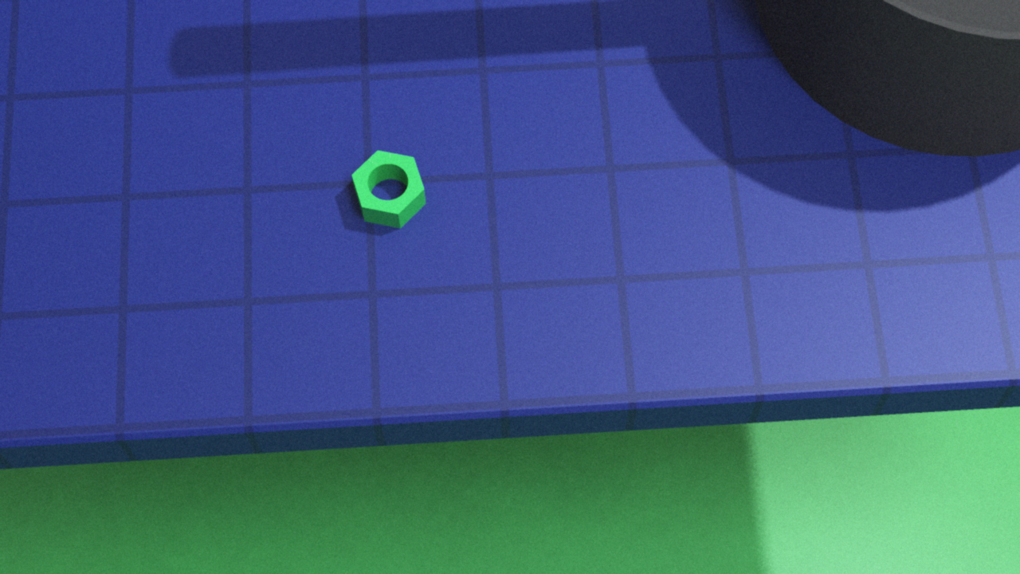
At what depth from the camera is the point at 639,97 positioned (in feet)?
2.374

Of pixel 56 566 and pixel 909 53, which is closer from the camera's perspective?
pixel 909 53

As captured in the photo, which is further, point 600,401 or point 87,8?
point 87,8

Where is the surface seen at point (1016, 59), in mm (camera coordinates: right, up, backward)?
(185, 83, -637)

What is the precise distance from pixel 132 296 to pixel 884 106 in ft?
1.006

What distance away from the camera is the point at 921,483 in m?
1.388

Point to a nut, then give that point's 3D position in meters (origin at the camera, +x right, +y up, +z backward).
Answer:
(380,172), at (-0.052, 0.046, -0.702)

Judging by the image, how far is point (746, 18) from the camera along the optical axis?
738mm

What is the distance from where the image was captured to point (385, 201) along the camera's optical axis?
0.690 meters

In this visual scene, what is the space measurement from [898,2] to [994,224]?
11.8cm

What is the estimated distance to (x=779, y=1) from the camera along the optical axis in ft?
2.299

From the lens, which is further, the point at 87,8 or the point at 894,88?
the point at 87,8

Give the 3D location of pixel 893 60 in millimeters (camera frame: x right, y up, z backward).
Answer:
(145, 86, -659)

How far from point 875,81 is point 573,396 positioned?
17.0cm

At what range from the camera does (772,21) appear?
719 mm

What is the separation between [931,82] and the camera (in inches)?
26.05

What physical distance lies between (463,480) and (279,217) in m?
0.714

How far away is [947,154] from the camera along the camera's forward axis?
0.711 meters
